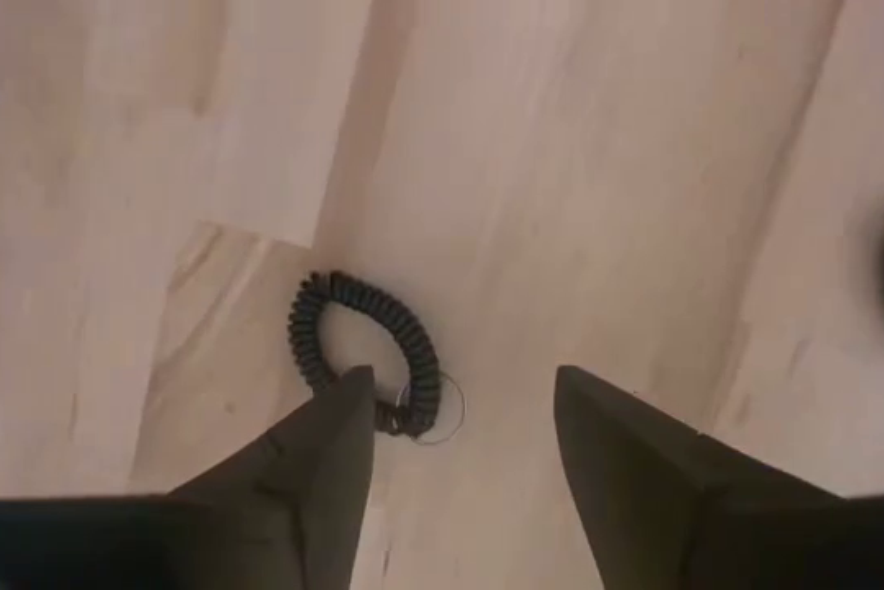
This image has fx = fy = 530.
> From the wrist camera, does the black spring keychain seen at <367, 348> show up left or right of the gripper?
left
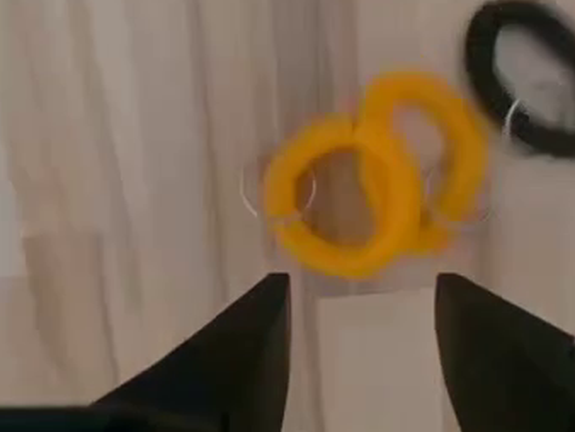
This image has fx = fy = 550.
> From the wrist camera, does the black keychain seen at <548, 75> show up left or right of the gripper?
right
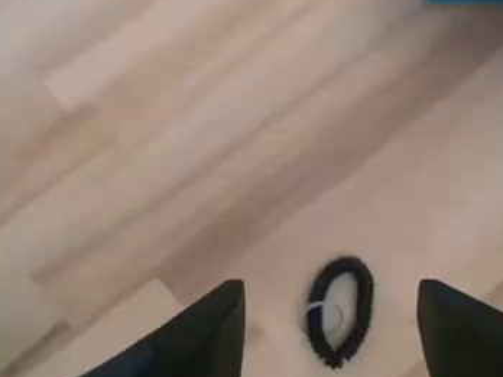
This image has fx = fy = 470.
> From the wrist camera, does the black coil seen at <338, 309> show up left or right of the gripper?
right
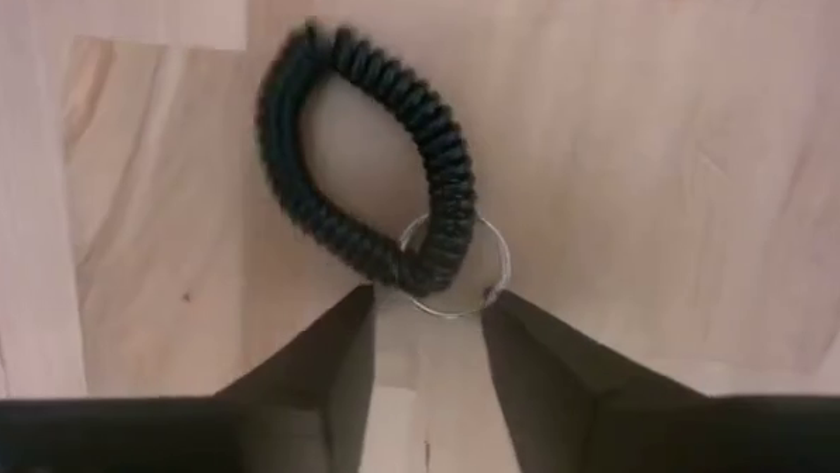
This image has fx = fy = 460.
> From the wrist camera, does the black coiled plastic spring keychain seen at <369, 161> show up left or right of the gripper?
left
